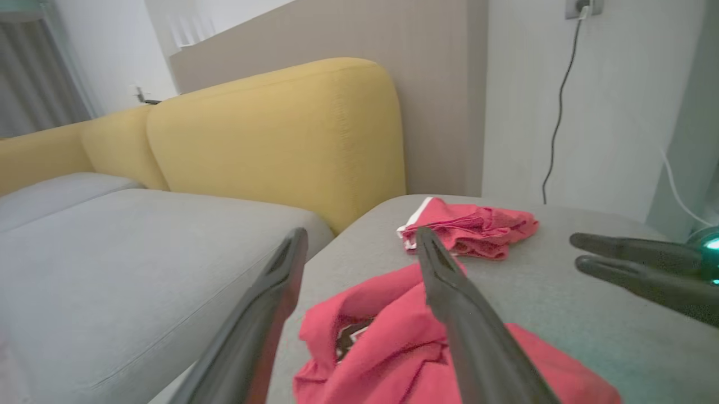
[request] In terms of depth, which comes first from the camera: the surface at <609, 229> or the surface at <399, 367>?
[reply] surface at <399, 367>
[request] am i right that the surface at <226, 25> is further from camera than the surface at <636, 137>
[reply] yes
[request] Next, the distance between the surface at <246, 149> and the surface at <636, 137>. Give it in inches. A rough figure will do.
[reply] 49
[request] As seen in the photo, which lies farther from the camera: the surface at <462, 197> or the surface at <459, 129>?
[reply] surface at <459, 129>
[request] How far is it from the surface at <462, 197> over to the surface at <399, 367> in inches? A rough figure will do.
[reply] 18
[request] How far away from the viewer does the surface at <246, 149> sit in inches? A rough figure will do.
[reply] 32
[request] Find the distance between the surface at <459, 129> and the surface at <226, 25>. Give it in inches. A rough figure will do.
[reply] 55
